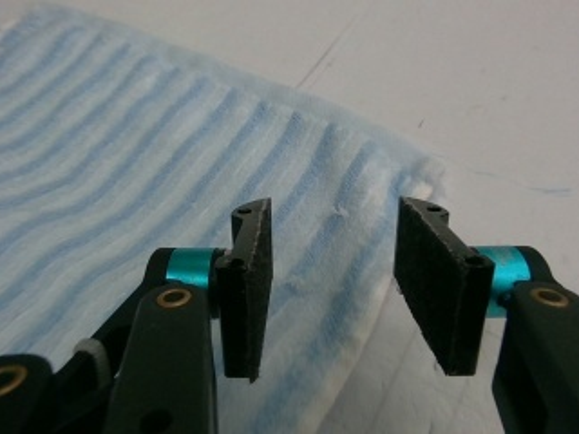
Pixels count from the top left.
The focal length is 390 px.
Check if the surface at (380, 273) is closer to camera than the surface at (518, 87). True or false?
True
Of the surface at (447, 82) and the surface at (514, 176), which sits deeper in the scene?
The surface at (447, 82)
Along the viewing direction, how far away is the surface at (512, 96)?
Approx. 16.8 cm
